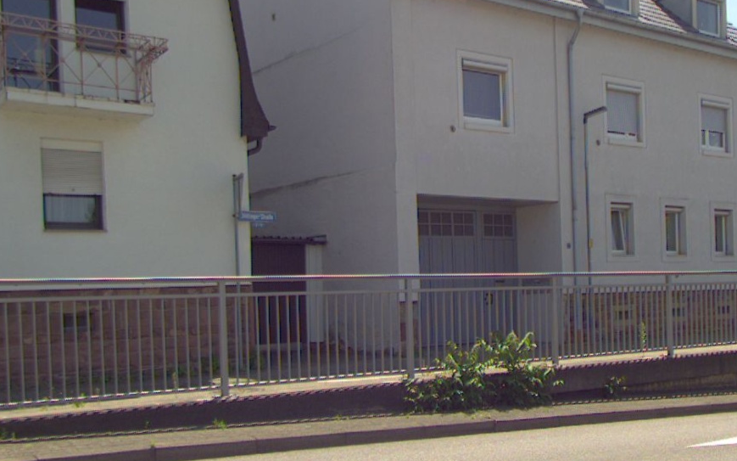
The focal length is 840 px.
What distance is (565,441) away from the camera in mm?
8662

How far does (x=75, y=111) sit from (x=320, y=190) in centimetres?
659

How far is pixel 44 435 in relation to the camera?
7.73 metres

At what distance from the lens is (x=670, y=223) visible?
902 inches

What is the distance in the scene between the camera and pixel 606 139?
69.8ft

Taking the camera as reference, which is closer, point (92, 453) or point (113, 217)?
point (92, 453)

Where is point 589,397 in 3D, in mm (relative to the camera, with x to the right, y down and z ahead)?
(3056, 2212, 11280)

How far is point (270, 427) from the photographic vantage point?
8.37 metres

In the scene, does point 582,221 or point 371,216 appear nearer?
point 371,216

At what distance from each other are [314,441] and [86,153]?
25.4 feet

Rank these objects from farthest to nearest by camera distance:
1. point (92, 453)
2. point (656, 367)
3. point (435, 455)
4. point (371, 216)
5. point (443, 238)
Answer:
point (443, 238) > point (371, 216) > point (656, 367) > point (435, 455) > point (92, 453)

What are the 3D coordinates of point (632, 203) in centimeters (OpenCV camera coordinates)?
(688, -68, 2164)

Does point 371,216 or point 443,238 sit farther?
point 443,238

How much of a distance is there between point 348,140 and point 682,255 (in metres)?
10.2

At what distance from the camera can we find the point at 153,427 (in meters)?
8.36

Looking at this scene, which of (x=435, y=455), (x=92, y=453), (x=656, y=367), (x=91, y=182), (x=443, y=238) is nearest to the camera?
(x=92, y=453)

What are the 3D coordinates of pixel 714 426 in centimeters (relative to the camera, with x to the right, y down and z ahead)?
(422, 229, 985)

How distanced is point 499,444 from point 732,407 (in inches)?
191

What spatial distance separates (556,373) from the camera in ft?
38.1

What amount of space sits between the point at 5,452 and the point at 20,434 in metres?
0.73

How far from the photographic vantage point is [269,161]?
2105 cm

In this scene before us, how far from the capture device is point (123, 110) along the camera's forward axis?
14.0 m

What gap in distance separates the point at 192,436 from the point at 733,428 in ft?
20.7
